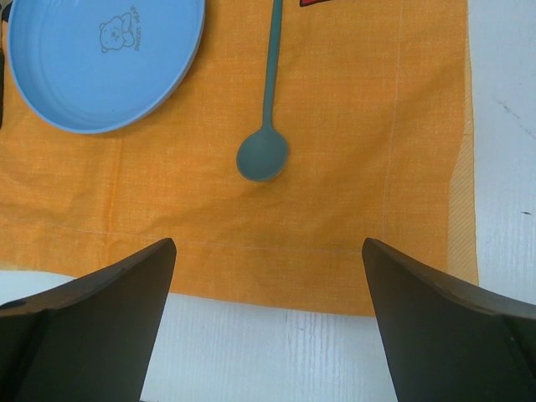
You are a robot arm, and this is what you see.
What is the projected distance from the fingertips to the blue plate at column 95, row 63 along the approach direction? Tell me briefly.
It's 21.6 cm.

Hey, is the dark teal spoon within 30 cm of your fingertips right now?
Yes

To get my fingers lined up with the blue plate, which way and how far do I move sideways? Tell me briefly.
Maybe 16.2 cm to the left.

